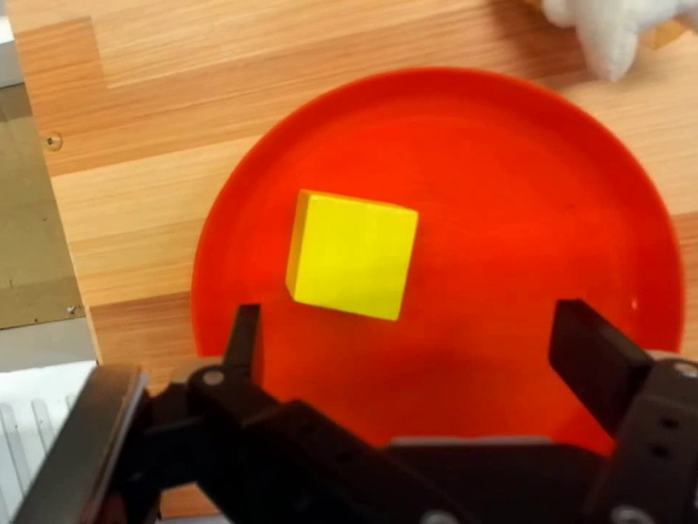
<question>What's the distance to the yellow cube seen at [356, 255] from the camera position?
A: 34.9 cm
B: 18.8 cm</question>
<answer>B: 18.8 cm</answer>
<question>Work out how far the red plate seen at [507, 217] is from the camera's viewpoint.
A: 11.5 cm
B: 6.1 cm
C: 21.8 cm</question>
<answer>C: 21.8 cm</answer>
<question>So how much further back is the spot at [17, 476] than the spot at [503, 180], then?
A: 5.0 cm
B: 2.8 cm
C: 1.6 cm</question>
<answer>A: 5.0 cm</answer>
<question>From the camera, how far is the spot at [444, 371]?
A: 11.2 cm
B: 48.3 cm
C: 23.3 cm
D: 100.2 cm</question>
<answer>C: 23.3 cm</answer>
<question>how far is it the yellow cube seen at [356, 255] to the red plate seen at [507, 217]
A: 6.9 cm
B: 14.3 cm</question>
<answer>A: 6.9 cm</answer>
<question>What's the camera depth reading for the spot at [374, 400]?
A: 40.3 cm
B: 13.9 cm
C: 23.7 cm</question>
<answer>C: 23.7 cm</answer>
